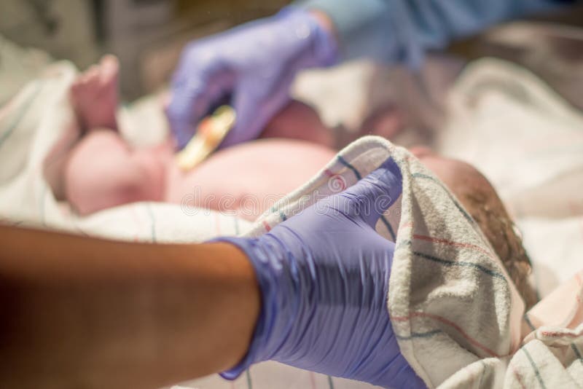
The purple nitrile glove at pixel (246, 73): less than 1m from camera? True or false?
true
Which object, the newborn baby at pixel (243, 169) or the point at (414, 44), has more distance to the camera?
I'd go with the point at (414, 44).
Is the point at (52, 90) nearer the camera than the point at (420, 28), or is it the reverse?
Pretty sure it's the point at (52, 90).
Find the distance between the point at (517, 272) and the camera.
I'd say 0.471m.
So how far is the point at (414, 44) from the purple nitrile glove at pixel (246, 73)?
Straight line: 0.185m.
